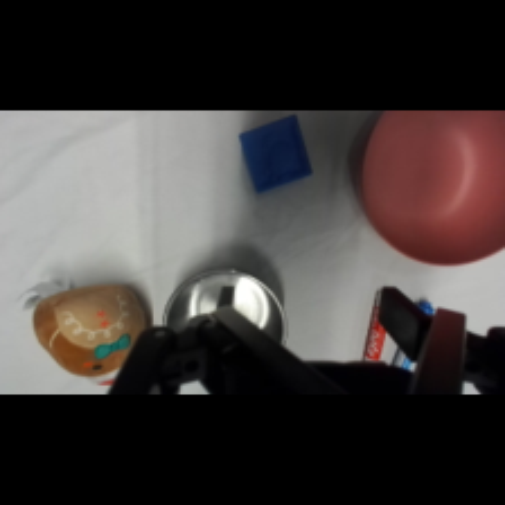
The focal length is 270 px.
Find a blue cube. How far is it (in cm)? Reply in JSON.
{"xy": [276, 152], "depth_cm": 25.5}
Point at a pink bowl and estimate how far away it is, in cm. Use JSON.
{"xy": [438, 185], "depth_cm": 30.2}
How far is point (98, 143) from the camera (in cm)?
30.2
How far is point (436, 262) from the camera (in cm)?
26.0
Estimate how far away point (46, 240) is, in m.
0.32
